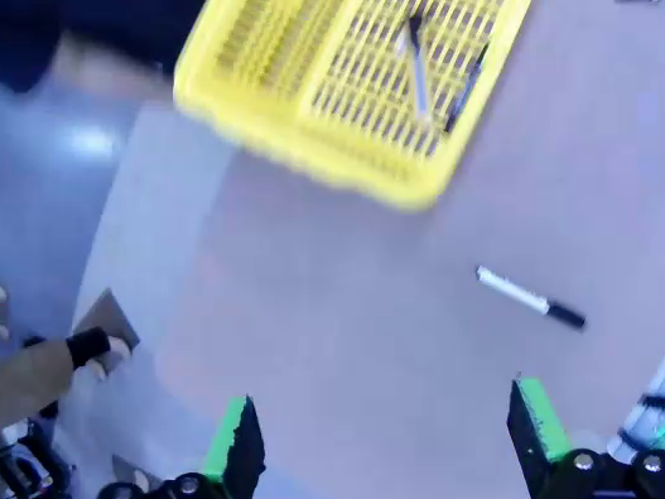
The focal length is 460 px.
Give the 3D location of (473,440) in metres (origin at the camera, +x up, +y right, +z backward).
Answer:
(-0.229, 0.169, -0.499)

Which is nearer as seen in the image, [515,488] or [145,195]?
[515,488]

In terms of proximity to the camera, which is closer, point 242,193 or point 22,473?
point 242,193

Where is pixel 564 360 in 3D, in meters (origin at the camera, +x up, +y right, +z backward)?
(-0.125, 0.262, -0.460)

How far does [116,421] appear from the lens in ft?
6.154

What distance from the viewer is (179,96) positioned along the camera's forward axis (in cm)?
37.9

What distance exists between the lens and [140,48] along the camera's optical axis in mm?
573

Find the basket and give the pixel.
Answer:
(279, 39)

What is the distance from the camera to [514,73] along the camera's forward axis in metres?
0.460

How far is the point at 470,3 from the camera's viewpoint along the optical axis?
1.527 feet

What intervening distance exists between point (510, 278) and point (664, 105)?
27.7cm

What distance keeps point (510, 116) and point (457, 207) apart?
11.9cm

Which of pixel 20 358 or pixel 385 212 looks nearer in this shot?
pixel 385 212

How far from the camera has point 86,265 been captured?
1.898 metres

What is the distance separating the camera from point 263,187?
0.567 m

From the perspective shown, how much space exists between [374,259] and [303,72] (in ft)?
0.778

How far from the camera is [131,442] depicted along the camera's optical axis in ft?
6.078
